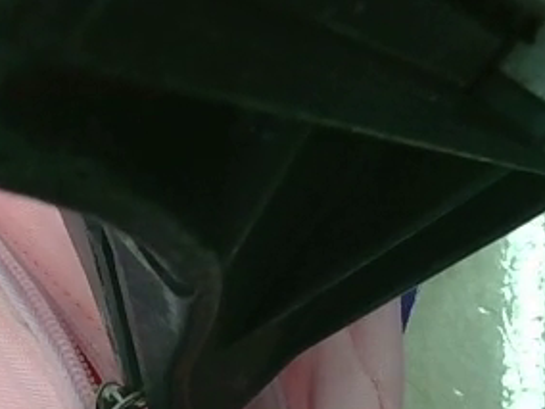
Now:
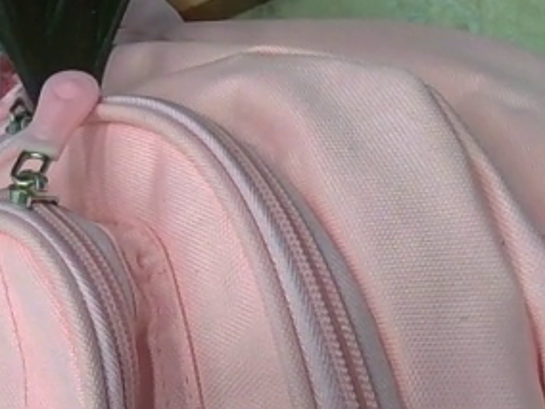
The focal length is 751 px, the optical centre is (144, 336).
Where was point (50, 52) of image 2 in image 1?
moved
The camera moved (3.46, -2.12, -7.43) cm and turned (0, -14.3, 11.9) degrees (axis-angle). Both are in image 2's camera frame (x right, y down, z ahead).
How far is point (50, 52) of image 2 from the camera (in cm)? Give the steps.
In image 1: it moved, so can't triangulate
Depth by eye ≈ 21.2 cm
